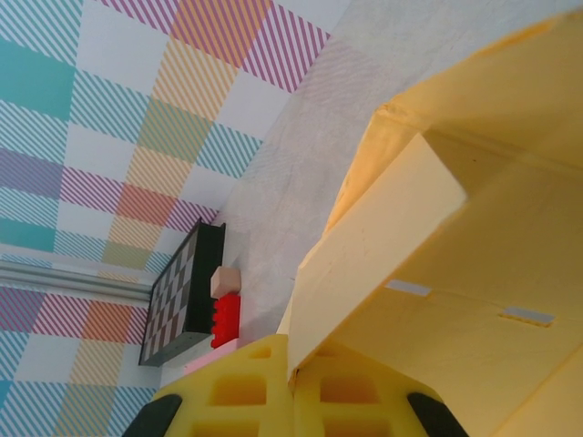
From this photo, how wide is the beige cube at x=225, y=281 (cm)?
3.9 centimetres.
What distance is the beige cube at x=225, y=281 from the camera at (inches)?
17.7 inches.
